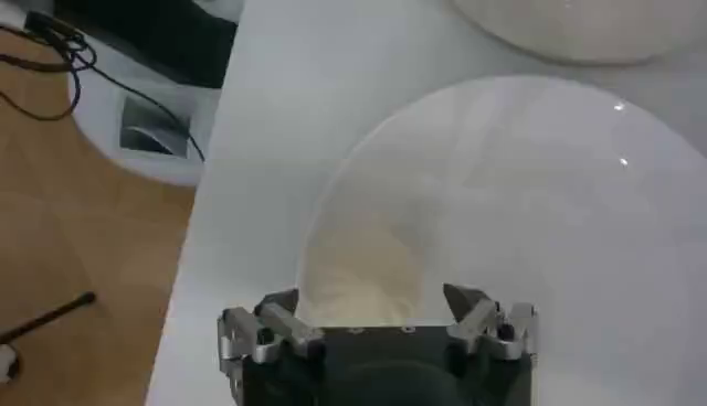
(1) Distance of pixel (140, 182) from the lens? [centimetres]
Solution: 106.8 cm.
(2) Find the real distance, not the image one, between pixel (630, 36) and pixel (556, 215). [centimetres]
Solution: 14.6 cm.
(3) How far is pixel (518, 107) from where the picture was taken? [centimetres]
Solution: 25.6 cm.
